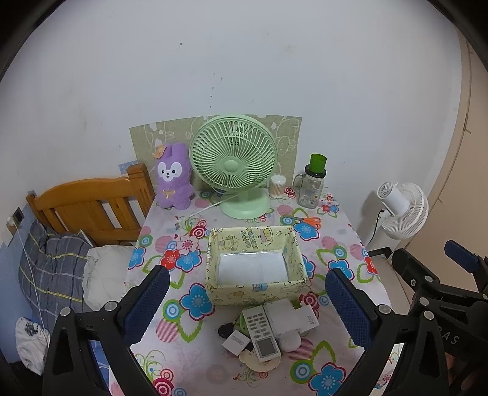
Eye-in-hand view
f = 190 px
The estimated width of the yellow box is 197 mm.
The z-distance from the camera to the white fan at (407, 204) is 616 mm.
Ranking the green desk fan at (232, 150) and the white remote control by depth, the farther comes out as the green desk fan.
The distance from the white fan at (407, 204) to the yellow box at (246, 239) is 757 mm.
